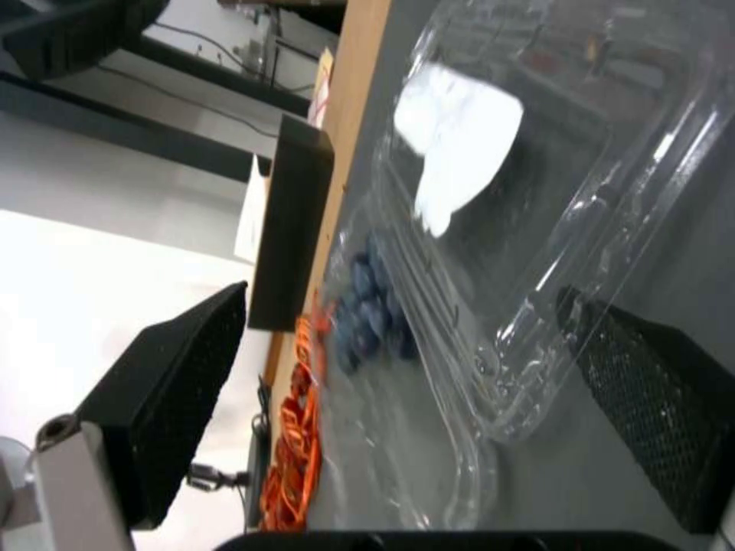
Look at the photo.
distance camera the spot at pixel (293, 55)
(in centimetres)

157.8 centimetres

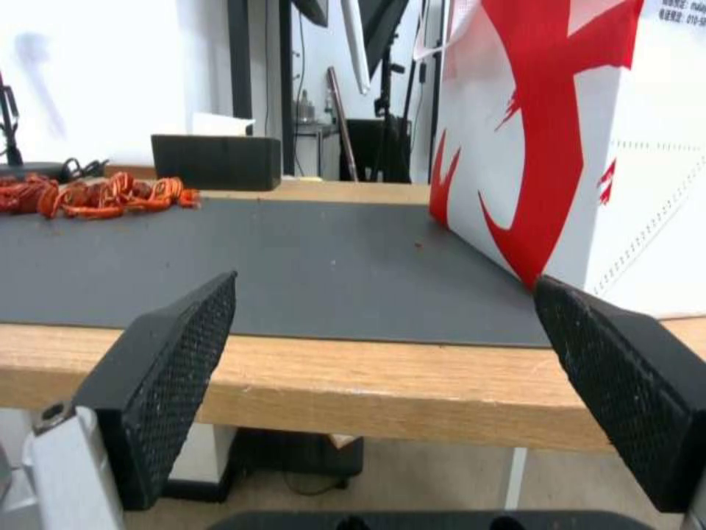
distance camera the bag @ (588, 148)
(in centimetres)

22.3 centimetres

